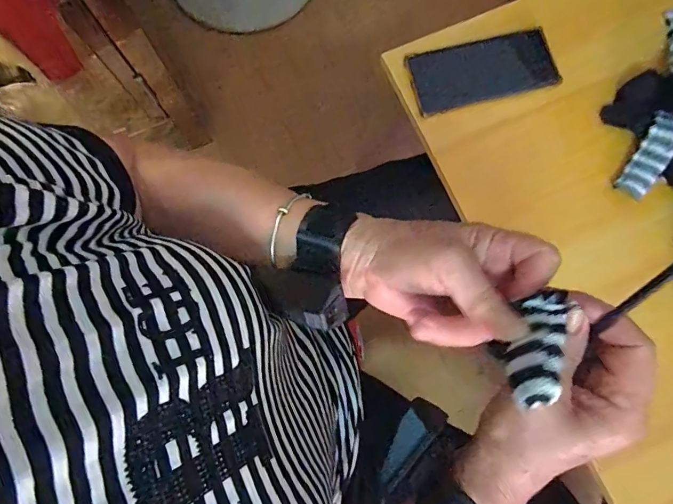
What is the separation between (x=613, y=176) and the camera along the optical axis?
459 millimetres

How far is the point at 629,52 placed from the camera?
1.607 ft

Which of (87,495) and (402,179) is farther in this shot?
(402,179)

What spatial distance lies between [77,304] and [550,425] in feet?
0.830

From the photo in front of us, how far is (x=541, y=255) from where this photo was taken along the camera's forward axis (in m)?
0.254

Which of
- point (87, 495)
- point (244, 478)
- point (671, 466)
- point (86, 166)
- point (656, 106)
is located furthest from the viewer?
point (656, 106)

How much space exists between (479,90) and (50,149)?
41.4 centimetres

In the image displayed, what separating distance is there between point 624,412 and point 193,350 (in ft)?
0.758

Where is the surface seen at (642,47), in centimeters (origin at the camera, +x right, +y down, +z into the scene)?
(35.9, -24.0, 49.2)

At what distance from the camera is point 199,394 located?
0.211 meters

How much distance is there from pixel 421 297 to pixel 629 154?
352 millimetres

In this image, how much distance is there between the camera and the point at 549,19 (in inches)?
19.10

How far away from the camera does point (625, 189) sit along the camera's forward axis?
1.479ft

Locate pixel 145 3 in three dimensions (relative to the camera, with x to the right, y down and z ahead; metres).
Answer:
(-0.546, -0.713, 1.203)

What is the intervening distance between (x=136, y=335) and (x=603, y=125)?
51.3 cm

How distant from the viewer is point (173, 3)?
1.233 meters

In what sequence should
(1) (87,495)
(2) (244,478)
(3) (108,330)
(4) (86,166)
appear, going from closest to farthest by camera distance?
1. (1) (87,495)
2. (3) (108,330)
3. (2) (244,478)
4. (4) (86,166)

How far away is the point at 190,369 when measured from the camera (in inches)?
8.25

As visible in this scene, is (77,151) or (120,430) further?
(77,151)

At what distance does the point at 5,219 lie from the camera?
17.8 cm

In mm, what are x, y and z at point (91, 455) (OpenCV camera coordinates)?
(-98, 82, 168)

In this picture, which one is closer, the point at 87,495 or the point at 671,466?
the point at 87,495

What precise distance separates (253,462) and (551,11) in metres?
0.555
